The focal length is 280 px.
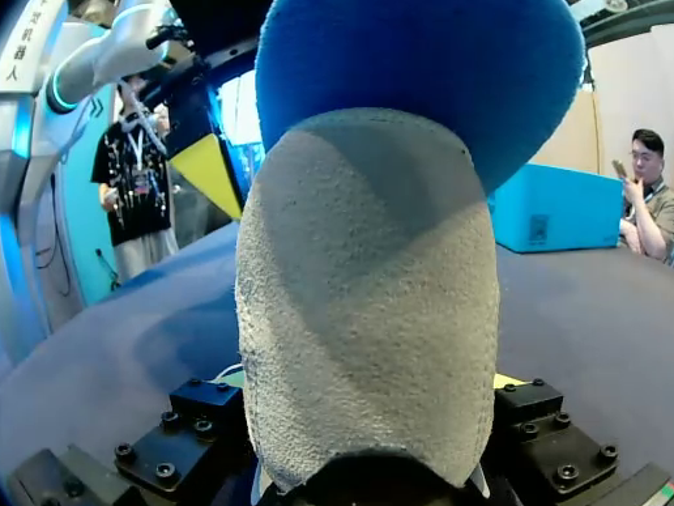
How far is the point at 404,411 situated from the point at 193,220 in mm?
2463

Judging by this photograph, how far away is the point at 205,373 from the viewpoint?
0.530ft

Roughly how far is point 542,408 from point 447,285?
5.6cm

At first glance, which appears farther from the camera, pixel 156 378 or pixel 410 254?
pixel 156 378

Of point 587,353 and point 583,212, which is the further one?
point 583,212

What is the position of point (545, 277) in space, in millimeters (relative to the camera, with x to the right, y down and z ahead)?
(247, 27, 259)

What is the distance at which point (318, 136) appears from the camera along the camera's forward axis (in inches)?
2.52

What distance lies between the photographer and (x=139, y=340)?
20.0 centimetres

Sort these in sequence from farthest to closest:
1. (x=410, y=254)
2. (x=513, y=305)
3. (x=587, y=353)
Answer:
1. (x=513, y=305)
2. (x=587, y=353)
3. (x=410, y=254)

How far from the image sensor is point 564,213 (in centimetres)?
33.3

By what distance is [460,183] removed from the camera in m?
0.06

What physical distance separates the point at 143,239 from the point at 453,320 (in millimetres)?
1408

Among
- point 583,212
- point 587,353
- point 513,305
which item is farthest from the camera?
point 583,212

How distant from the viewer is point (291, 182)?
0.06 meters

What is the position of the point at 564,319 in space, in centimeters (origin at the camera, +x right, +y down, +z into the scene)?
(19.5, 5.6, 17.2)

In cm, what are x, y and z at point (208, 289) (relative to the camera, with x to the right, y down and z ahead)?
(-16.1, 4.3, 31.4)

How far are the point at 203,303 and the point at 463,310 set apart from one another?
0.28 m

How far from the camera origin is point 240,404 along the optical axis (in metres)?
0.08

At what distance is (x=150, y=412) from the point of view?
0.392ft

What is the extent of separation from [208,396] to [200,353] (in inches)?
5.17

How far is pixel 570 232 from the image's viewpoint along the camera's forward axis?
341 millimetres

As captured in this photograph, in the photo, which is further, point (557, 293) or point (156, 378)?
point (557, 293)

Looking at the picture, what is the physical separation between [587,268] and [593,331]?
189 millimetres
